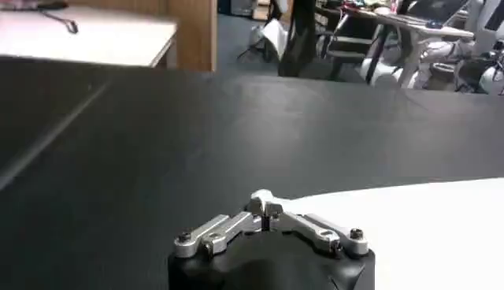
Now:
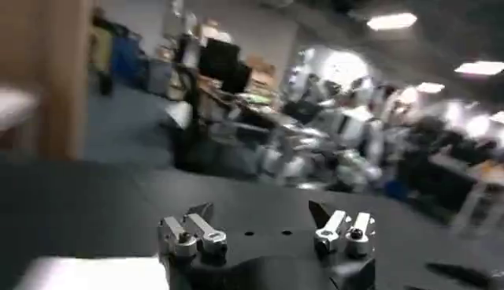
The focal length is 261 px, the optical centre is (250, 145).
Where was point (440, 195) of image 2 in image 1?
out of view
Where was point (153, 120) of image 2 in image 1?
[245, 43]
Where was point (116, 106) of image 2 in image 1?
hidden
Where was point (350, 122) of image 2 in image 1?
out of view
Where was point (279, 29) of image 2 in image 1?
out of view
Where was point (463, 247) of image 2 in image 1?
out of view
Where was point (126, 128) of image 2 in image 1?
[223, 55]
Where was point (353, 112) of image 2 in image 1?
out of view
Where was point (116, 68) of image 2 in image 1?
out of view
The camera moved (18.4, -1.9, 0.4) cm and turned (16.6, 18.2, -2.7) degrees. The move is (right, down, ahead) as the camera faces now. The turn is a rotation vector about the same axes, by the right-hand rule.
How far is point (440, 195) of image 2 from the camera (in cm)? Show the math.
Match in image 1: out of view, so can't triangulate
Depth by eye ≈ 333.0 cm
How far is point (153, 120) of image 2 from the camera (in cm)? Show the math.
Match in image 1: (245, 43)
Lens distortion: small
Without the rotation = (245, 43) rotated by (-16.6, -18.2, 2.7) degrees = (165, 119)
Parallax in x = 165 − 153 = 12 px
Pixels from centre = 165 − 250 = -85 px
Depth = (focal length × move right − pixels from centre × move ahead) ÷ parallax = (261 × 18.4 − (-85) × 0.4) ÷ 12 = (4802.4 − (-34)) ÷ 12 = 4836.4 ÷ 12 = 403.0 cm
